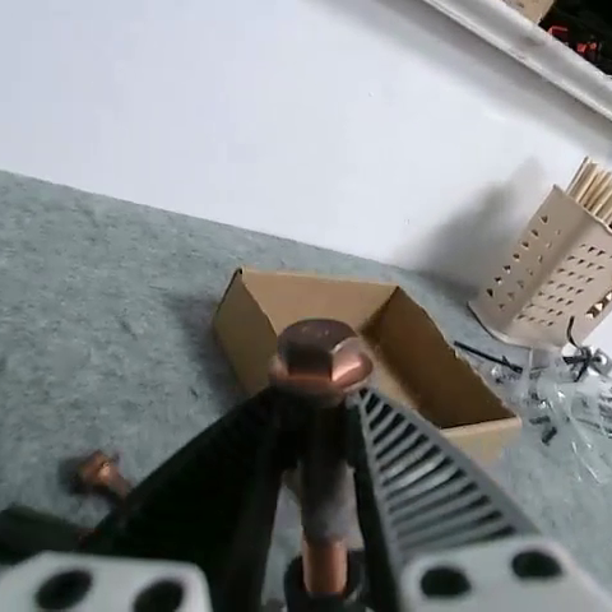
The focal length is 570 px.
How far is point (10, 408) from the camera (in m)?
0.26
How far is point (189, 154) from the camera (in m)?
0.47
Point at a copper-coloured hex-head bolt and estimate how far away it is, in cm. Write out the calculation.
Location: (98, 472)
Opposite edges: (78, 465), (127, 481)
Size in pixels = sqrt((127 - 78)^2 + (481 - 465)^2) = 52 px
Actual size: about 2.1 cm
Distance from the camera = focal length * actual size / size in pixels = 570 * 2.1 / 52 = 23.0 cm
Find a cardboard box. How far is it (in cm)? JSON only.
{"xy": [421, 372], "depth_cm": 43.8}
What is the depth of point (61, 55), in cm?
38.5
